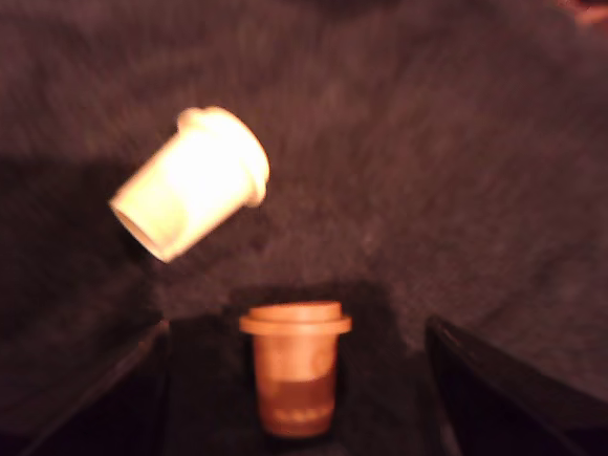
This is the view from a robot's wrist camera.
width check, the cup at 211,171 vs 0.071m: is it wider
No
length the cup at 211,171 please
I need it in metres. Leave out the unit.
0.049
